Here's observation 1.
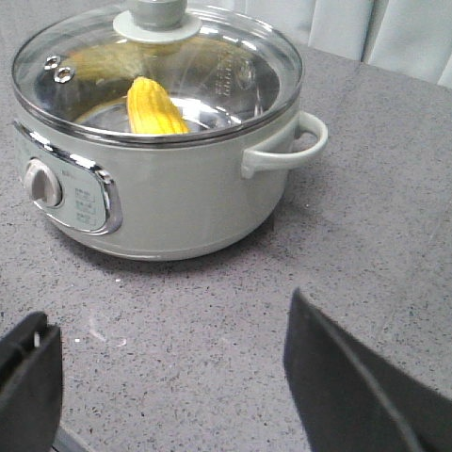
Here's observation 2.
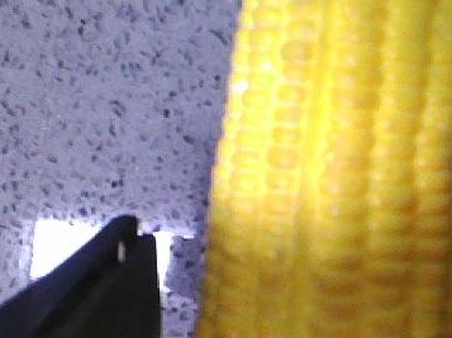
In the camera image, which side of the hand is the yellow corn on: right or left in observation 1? Left.
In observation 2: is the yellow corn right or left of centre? Right.
